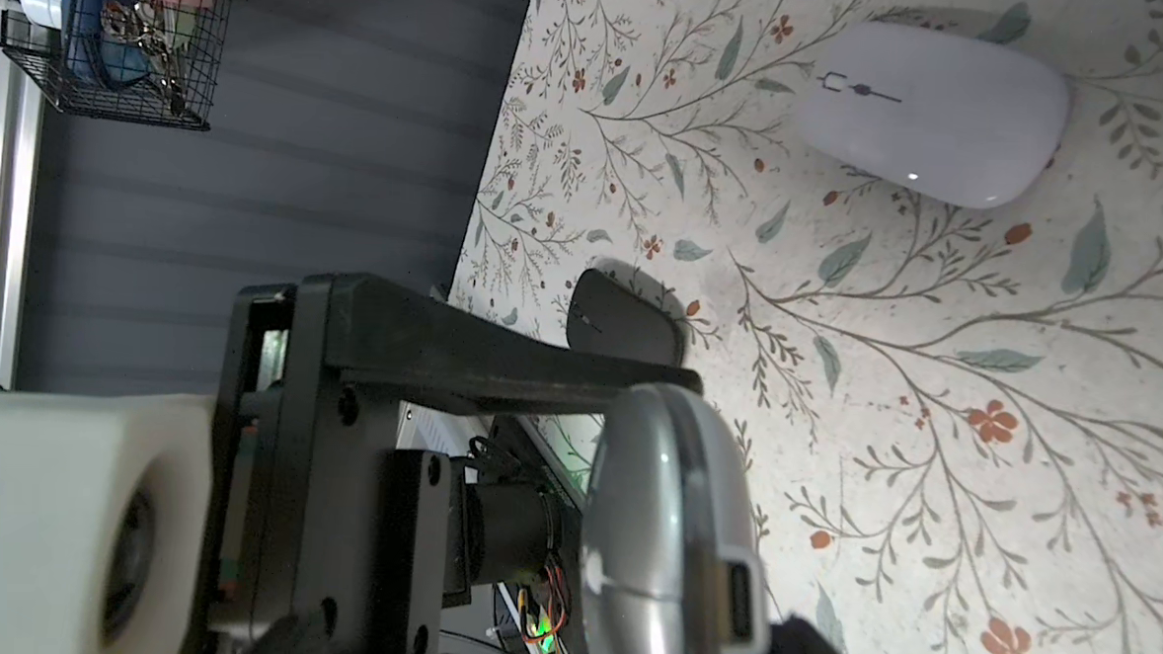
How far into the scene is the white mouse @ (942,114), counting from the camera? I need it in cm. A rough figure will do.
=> 26
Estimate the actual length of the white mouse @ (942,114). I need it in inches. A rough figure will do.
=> 4
